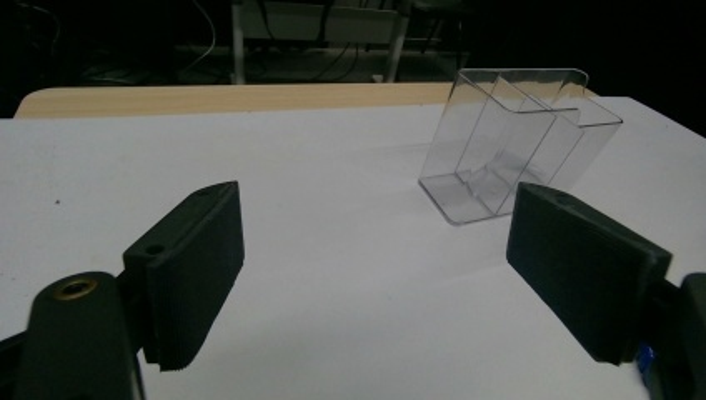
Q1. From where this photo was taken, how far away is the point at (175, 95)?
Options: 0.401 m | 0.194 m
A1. 0.401 m

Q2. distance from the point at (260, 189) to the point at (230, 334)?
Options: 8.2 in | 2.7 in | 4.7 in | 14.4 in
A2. 4.7 in

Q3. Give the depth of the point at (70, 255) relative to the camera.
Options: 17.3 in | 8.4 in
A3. 8.4 in

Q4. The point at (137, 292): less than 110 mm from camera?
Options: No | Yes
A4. Yes

